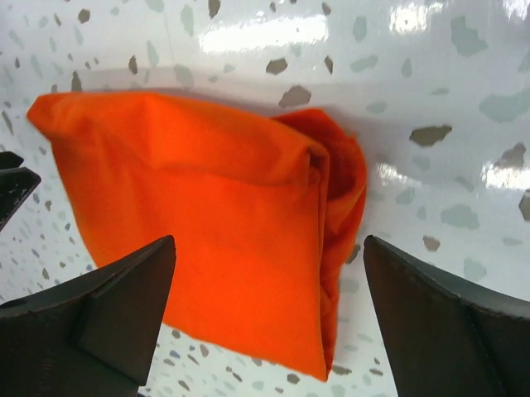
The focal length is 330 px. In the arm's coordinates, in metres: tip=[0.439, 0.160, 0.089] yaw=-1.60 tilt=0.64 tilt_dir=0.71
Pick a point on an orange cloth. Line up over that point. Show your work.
Orange cloth: at (258, 196)
Spot straight below the gripper: (298, 212)
Gap right in the picture ~ -0.025 m
Gap up in the picture ~ 0.004 m
Picture right, in the arm's axes = (cos(yaw), sin(yaw)) = (cos(-1.60), sin(-1.60)) = (-0.029, -1.000)
Picture up, in the arm's axes = (-sin(yaw), cos(yaw)) = (1.000, -0.029)
Move = gap right * picture right + gap up * picture up = -0.025 * (-0.029, -1.000) + 0.004 * (1.000, -0.029) = (0.005, 0.025) m
Goal = tip + move = (0.439, 0.160) + (0.005, 0.025) = (0.444, 0.185) m
Distance to move = sqrt(0.005**2 + 0.025**2) = 0.025 m
Lined up before moving (within 0.02 m)? 0.025 >= 0.02, so no
